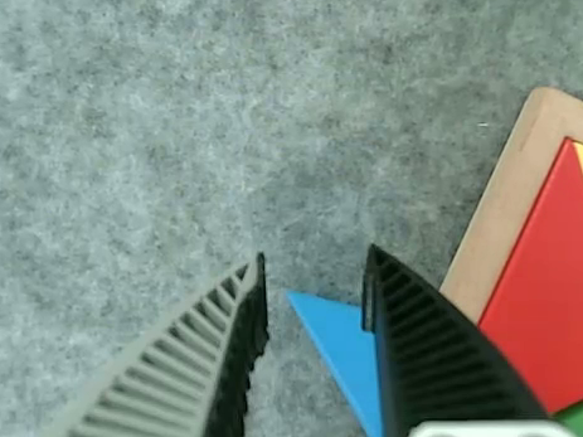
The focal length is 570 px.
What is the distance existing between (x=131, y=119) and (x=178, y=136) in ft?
0.039

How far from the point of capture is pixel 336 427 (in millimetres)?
155

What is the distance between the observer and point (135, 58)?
0.464 ft

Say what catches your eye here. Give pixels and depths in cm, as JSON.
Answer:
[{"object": "tray", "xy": [515, 168], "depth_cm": 14.1}, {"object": "light blue triangle", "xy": [345, 353], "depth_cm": 14.5}, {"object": "grey carpet", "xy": [113, 87], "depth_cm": 14.2}, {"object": "red triangle", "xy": [553, 277], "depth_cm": 14.4}]

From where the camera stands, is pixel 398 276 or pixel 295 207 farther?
pixel 295 207

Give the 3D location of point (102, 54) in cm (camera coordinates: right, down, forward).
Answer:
(-4.6, -4.0, 14.1)

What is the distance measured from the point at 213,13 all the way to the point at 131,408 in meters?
0.097

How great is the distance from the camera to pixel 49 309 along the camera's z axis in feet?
0.484

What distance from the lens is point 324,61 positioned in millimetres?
145

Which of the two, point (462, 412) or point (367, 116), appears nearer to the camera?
point (462, 412)

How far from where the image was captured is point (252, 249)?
0.488 ft

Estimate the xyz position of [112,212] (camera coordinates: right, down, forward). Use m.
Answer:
(-0.045, -0.002, 0.145)

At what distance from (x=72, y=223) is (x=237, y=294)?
0.186 feet

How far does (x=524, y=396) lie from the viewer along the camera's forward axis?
0.084 metres

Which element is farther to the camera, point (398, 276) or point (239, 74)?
point (239, 74)

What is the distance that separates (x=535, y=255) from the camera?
0.470 feet

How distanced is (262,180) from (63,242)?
0.051m

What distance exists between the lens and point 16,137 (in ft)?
0.465
